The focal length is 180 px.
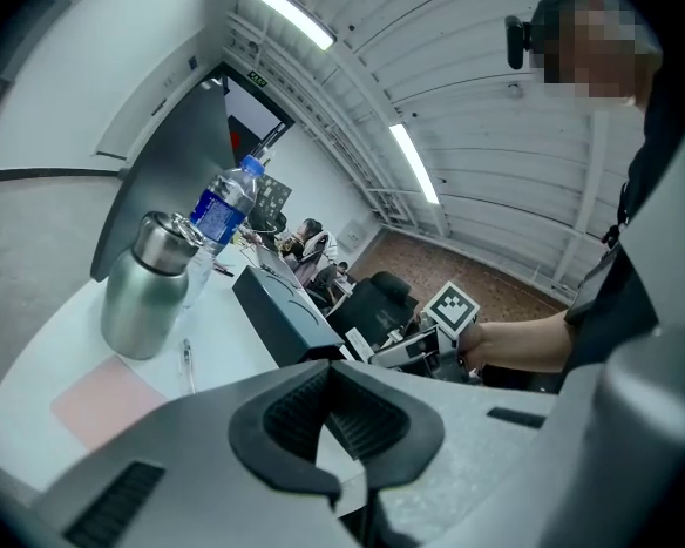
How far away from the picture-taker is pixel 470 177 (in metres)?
1.836

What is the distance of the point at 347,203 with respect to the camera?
381.1 centimetres

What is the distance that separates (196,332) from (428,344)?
333 mm

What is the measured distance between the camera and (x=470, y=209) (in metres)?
2.288

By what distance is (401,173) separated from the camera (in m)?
2.684

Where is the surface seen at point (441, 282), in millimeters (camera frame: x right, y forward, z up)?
(1733, 2903, -137)

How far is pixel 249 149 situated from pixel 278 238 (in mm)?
2893

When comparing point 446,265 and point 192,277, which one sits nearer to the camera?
point 192,277

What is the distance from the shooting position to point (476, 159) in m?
1.553

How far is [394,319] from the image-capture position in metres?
1.218

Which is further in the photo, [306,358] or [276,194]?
[276,194]

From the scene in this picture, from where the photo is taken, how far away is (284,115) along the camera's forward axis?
259.2 cm

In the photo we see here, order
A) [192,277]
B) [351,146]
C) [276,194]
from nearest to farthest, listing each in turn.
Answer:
[192,277], [276,194], [351,146]

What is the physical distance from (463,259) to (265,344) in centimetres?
344.4

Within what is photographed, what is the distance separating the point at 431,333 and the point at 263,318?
0.920 ft

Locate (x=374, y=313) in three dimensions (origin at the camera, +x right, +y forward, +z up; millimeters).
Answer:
(242, 1296, -297)

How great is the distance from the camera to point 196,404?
0.048 metres

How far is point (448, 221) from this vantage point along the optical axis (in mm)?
2947

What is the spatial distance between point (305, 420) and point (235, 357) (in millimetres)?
186

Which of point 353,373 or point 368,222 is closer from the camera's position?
point 353,373

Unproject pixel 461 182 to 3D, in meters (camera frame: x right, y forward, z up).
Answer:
(1.611, 2.019, 1.231)

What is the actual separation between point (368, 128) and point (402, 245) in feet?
7.836

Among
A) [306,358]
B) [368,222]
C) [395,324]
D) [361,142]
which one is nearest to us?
[306,358]
